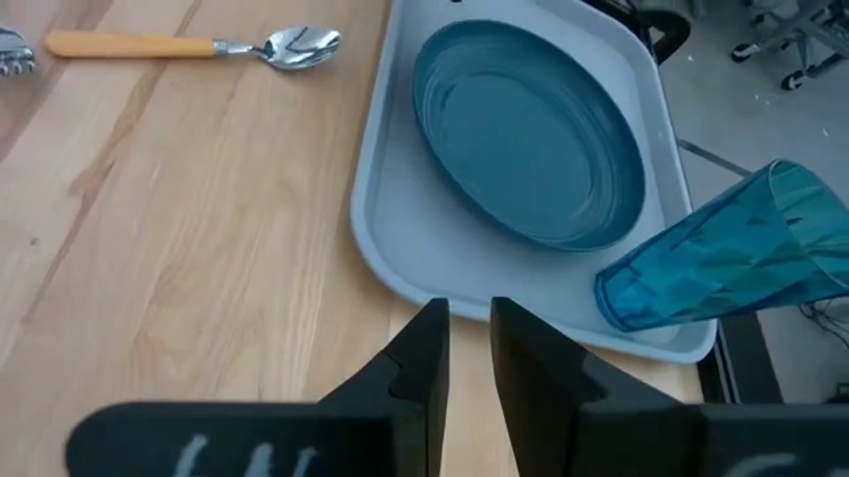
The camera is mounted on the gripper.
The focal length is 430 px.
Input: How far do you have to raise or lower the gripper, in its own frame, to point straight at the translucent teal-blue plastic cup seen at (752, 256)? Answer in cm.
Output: 4.2 down
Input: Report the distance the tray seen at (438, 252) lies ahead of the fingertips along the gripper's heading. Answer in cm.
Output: 20.1
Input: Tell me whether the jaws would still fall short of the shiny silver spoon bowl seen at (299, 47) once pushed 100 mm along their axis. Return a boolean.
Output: True
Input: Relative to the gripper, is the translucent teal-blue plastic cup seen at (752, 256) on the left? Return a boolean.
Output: False
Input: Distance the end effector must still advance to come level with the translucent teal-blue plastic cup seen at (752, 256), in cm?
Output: 14.2
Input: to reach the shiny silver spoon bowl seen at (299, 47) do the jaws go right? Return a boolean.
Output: False
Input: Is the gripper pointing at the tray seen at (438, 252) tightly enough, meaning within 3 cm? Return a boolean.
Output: False
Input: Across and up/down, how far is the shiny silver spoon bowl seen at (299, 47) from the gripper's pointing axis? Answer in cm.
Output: 10.7 left and 8.0 up
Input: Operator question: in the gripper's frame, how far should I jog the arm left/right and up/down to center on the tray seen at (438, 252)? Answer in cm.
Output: 0.1 left and 6.4 down
